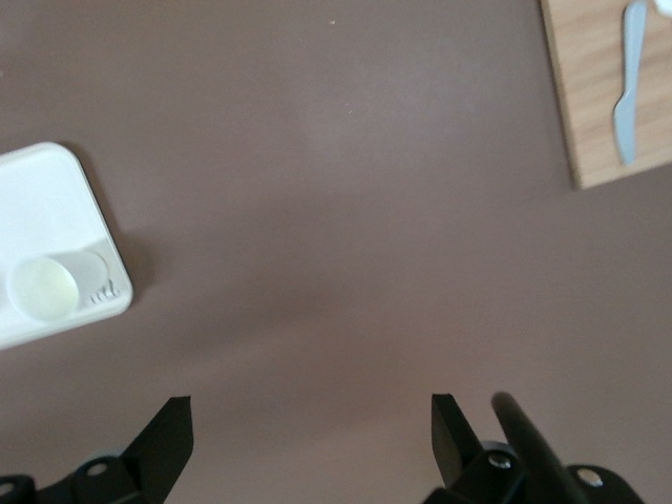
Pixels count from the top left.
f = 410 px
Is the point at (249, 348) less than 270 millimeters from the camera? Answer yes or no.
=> no
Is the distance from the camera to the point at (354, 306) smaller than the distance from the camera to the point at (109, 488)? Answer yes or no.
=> no
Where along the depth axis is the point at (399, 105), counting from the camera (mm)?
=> 473 millimeters
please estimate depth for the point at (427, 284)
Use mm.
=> 524 millimeters
